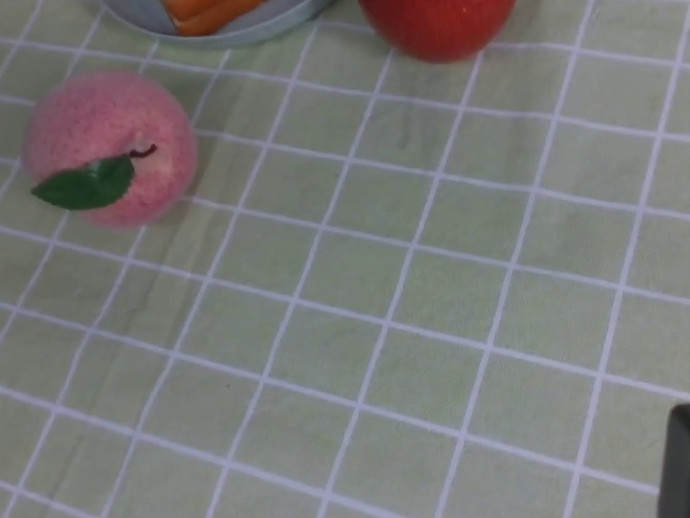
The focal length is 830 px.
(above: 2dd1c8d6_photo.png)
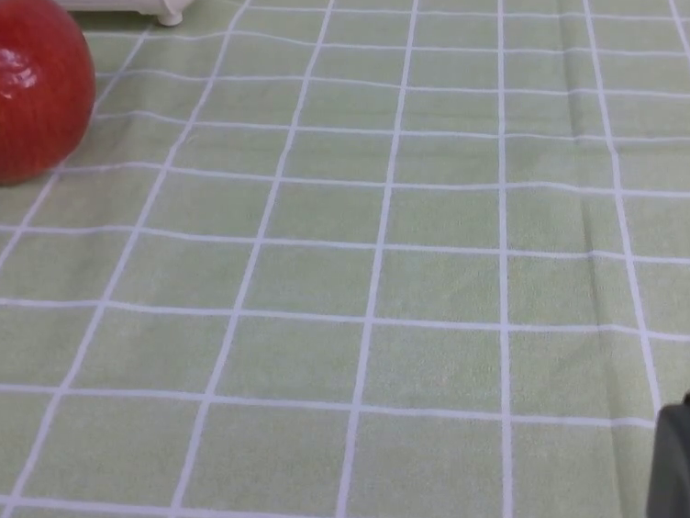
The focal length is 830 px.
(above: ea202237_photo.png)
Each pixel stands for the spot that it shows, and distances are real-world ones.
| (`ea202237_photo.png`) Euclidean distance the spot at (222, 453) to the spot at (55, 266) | 11.3 centimeters |
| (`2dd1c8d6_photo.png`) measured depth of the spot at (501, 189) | 38.7 centimeters |
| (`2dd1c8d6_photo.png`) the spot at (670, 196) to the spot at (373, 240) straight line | 13.6 centimeters |
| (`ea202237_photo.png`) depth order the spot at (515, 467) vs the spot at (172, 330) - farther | The spot at (172, 330) |
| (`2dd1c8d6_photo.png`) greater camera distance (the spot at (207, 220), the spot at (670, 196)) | The spot at (207, 220) |
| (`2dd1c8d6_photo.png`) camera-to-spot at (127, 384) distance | 40.4 centimeters |
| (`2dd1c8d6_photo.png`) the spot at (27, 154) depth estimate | 39.1 centimeters |
